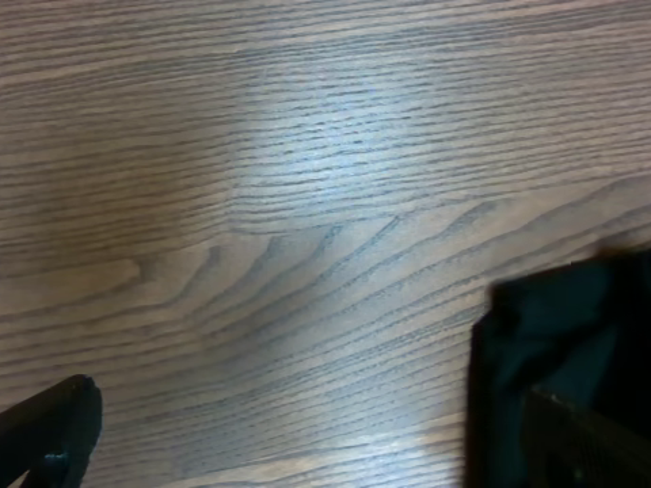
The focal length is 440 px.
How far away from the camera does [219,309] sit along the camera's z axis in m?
0.222

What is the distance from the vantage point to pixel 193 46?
20.2cm

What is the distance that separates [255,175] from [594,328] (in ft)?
0.681

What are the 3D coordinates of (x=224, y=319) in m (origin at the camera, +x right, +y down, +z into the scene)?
(-0.052, 0.038, 0.223)

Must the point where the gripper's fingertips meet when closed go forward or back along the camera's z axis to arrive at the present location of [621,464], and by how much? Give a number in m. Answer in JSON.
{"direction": "back", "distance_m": 0.028}

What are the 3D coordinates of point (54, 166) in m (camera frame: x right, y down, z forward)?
(-0.125, -0.036, 0.199)

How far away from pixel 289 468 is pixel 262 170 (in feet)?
0.533

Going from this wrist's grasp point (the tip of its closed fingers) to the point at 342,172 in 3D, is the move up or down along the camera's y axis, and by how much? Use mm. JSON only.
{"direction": "up", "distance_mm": 70}

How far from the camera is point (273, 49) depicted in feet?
0.683

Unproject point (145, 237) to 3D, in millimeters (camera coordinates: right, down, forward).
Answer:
(-87, -3, 210)

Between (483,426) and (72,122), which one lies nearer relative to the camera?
(72,122)

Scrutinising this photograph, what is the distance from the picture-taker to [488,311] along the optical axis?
0.247m

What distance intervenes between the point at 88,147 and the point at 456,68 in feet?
0.601

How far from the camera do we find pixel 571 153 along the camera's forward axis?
242mm

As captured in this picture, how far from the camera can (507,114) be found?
0.764ft

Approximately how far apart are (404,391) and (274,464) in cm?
8.2

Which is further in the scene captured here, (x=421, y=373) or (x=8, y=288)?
(x=421, y=373)

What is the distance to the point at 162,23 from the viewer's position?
0.650 ft

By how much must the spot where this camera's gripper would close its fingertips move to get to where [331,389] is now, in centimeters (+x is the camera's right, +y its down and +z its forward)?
(0.7, 4.5, 14.3)

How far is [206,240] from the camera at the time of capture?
8.49 inches

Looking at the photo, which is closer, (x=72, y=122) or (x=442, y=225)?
(x=72, y=122)

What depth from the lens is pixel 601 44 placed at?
0.236 m

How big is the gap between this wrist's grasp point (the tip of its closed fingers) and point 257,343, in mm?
137

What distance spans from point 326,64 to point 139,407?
19.6 cm

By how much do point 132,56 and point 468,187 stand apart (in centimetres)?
17.7
